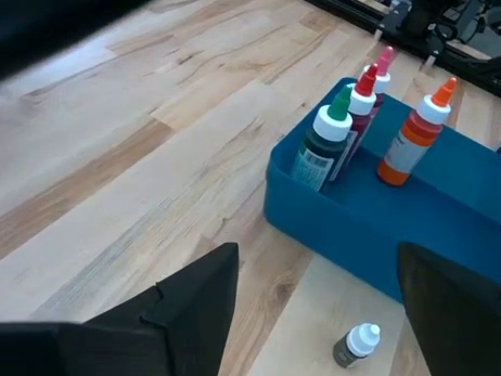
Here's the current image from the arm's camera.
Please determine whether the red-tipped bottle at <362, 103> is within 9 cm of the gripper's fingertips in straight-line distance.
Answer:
no
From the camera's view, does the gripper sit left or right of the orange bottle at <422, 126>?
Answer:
left
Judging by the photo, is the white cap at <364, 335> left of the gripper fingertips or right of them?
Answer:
right
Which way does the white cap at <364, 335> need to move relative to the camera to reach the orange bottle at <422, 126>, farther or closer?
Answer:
farther
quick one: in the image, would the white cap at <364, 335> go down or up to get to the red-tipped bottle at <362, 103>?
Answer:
up
